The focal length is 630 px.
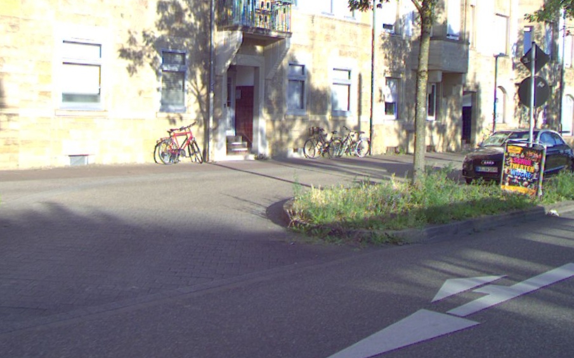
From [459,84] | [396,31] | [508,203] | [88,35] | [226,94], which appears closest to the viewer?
[508,203]

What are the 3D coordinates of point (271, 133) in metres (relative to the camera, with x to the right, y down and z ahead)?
(-0.57, -1.50, 21.59)

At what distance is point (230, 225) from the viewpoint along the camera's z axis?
29.4 ft

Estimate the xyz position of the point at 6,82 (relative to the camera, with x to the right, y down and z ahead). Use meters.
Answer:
(-6.74, -2.22, 14.29)

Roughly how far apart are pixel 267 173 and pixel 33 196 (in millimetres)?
7045

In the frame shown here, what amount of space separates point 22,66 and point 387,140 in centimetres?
1639

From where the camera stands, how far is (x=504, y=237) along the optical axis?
8880mm

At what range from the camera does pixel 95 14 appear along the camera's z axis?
16.0 m

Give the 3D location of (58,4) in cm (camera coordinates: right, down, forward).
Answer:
(-581, -427, 1514)

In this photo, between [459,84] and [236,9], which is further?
[459,84]

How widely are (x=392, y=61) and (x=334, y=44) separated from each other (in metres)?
3.98

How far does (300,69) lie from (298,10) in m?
2.01

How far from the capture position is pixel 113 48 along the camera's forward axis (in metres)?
16.5

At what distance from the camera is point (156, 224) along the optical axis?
8565 millimetres

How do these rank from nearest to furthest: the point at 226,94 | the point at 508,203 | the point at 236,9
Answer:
the point at 508,203
the point at 236,9
the point at 226,94

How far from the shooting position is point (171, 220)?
9055 mm

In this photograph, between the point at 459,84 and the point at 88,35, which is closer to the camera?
the point at 88,35

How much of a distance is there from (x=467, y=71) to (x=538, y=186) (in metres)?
18.5

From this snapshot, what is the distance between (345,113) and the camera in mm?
24599

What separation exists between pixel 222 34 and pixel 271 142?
422 cm

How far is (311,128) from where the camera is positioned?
2317 centimetres

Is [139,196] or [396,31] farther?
[396,31]

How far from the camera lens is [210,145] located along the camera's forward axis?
63.5ft
